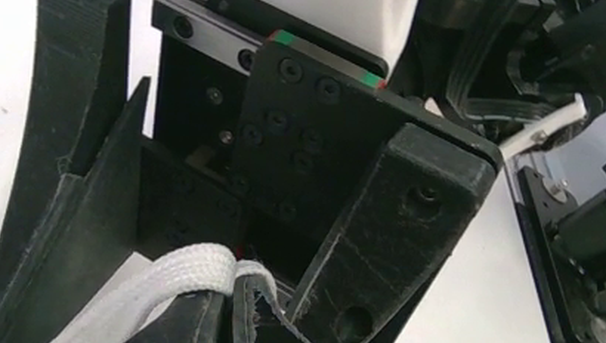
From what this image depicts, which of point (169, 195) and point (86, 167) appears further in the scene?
point (169, 195)

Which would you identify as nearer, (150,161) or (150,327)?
(150,327)

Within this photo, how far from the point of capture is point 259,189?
0.571ft

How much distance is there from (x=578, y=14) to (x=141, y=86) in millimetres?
166

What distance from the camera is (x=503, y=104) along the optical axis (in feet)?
0.799

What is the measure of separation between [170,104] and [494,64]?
12.4cm

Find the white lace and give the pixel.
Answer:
[191,272]

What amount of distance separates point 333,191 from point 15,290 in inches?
3.36

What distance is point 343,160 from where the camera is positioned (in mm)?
158

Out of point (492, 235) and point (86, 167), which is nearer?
point (86, 167)

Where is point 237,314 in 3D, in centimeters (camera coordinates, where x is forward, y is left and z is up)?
(10.9, 1.1, -2.5)

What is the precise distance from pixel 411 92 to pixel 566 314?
1.097ft

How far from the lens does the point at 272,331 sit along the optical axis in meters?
0.099

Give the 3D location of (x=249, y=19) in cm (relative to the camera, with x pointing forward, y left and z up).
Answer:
(16.3, 1.4, 3.8)

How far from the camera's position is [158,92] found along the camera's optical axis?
0.181 meters

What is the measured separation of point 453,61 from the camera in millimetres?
220

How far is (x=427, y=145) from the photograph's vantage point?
0.139 m

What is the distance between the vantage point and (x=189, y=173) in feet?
0.600
